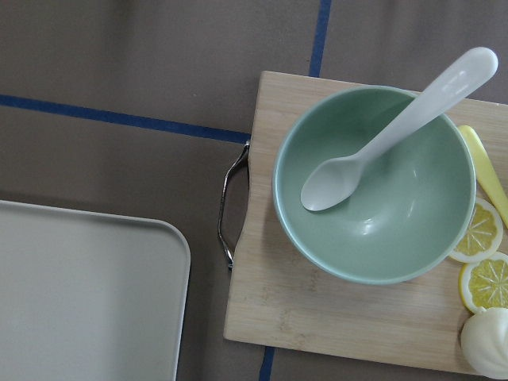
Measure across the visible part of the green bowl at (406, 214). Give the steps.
Actual size ≈ 13.5 cm
Edges: (291, 129), (457, 242)
Size in the image = √((457 - 291)² + (242 - 129)²) = 201 px
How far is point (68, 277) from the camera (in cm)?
33.2
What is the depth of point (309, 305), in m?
0.319
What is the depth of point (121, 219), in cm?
33.3
